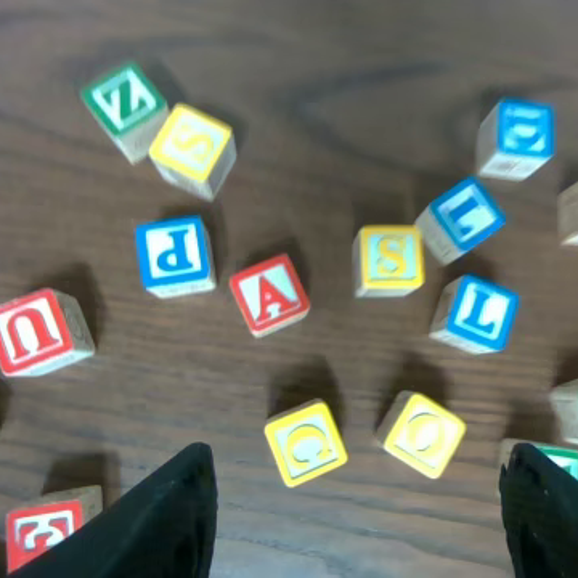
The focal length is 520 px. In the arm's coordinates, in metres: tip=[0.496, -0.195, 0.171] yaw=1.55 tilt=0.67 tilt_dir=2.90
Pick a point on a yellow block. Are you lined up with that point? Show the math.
Yellow block: at (304, 435)
Spot straight below the gripper: (299, 425)
Gap right in the picture ≈ 0.002 m
Gap up in the picture ≈ -0.005 m
Picture right, in the arm's axes = (cos(yaw), sin(yaw)) = (cos(1.55), sin(1.55)) = (0.021, 1.000)
Picture up, in the arm's axes = (-sin(yaw), cos(yaw)) = (-1.000, 0.021)
Move = gap right × picture right + gap up × picture up = 0.002 × (0.021, 1.000) + (-0.005) × (-1.000, 0.021) = (0.005, 0.002) m
Target = tip + move = (0.496, -0.195) + (0.005, 0.002) = (0.501, -0.193) m
Distance to move = √(0.005² + 0.002²) = 0.005 m
Lined up (within 0.02 m)? 0.005 < 0.02, so yes
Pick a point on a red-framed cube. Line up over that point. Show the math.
Red-framed cube: at (267, 289)
Spot straight below the gripper: (299, 425)
Gap right in the picture ≈ -0.016 m
Gap up in the picture ≈ 0.061 m
Picture right, in the arm's axes = (cos(yaw), sin(yaw)) = (cos(1.55), sin(1.55)) = (0.021, 1.000)
Picture up, in the arm's axes = (-sin(yaw), cos(yaw)) = (-1.000, 0.021)
Move = gap right × picture right + gap up × picture up = -0.016 × (0.021, 1.000) + 0.061 × (-1.000, 0.021) = (-0.061, -0.015) m
Target = tip + move = (0.496, -0.195) + (-0.061, -0.015) = (0.435, -0.210) m
Distance to move = √((-0.061)² + (-0.015)²) = 0.063 m
Lined up to begin with (within 0.02 m)? 0.063 ≥ 0.02, so no
